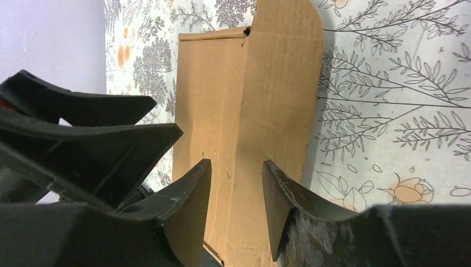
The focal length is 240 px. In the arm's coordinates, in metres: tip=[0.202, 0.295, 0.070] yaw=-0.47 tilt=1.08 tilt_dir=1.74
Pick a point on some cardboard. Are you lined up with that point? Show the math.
Cardboard: pixel (249, 69)
Spot straight below the gripper: (262, 160)
Gap right in the image ≈ -0.002 m
Gap up in the image ≈ 0.061 m
Image right, in the arm's axes = (cos(yaw), sin(yaw)) = (cos(-0.47), sin(-0.47)) = (0.892, -0.453)
Image up, in the arm's axes = (-sin(yaw), cos(yaw)) = (0.453, 0.892)
Move = gap right · image right + gap up · image up = -0.002 · (0.892, -0.453) + 0.061 · (0.453, 0.892) = (0.026, 0.055) m
Goal = tip + move = (0.202, 0.295) + (0.026, 0.055) = (0.228, 0.350) m
Distance to move = √(0.026² + 0.055²) = 0.061 m
Lined up (within 0.02 m)? 0.061 ≥ 0.02, so no
